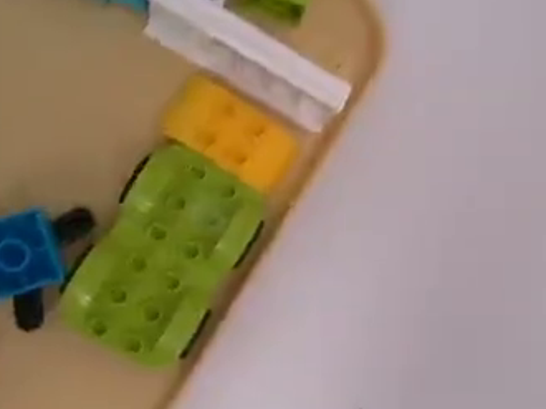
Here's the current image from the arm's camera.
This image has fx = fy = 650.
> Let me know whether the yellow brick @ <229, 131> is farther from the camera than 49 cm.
no
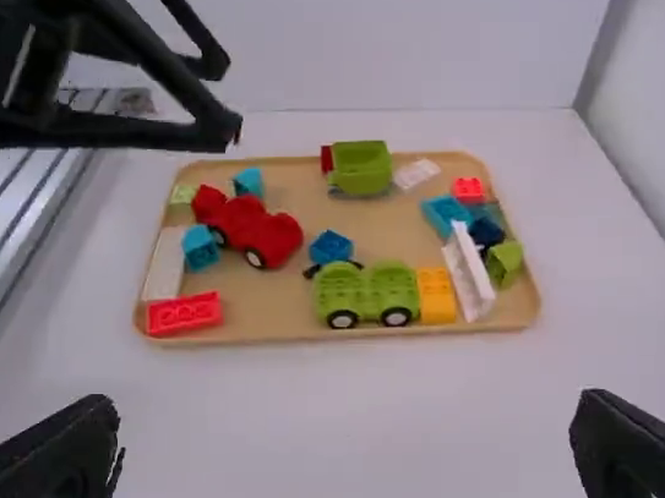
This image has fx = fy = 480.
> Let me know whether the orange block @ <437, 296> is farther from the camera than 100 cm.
no
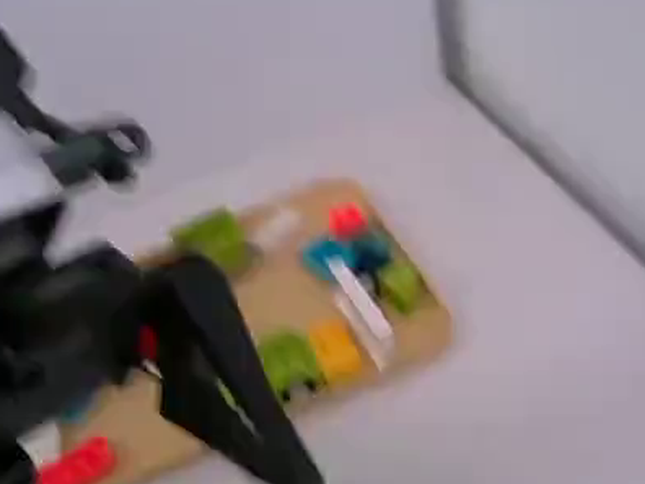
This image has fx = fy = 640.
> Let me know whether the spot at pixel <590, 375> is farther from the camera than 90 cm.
no
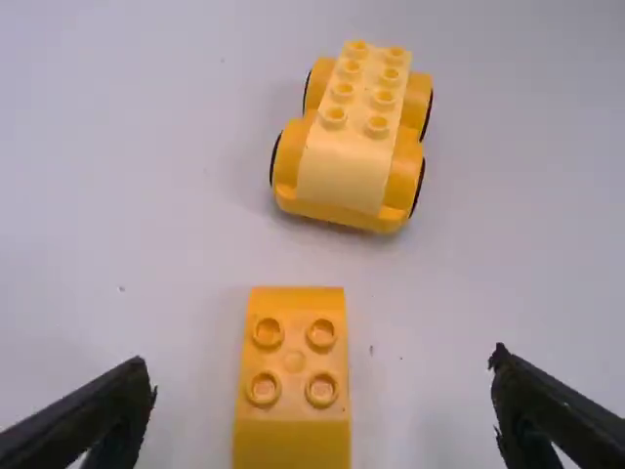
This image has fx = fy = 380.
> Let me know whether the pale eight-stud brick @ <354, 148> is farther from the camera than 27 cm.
no
